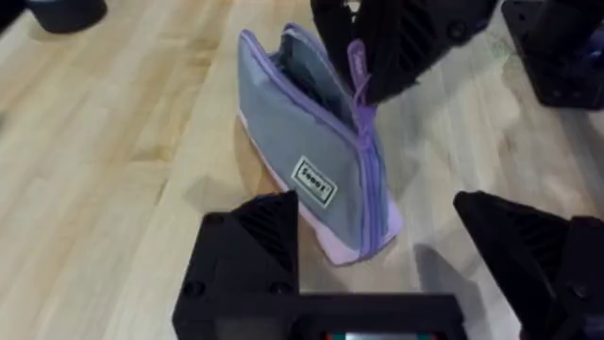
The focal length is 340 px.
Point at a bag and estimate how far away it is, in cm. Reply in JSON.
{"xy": [307, 121], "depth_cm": 24.8}
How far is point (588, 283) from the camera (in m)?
0.128
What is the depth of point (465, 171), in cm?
32.8
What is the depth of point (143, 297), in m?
0.270
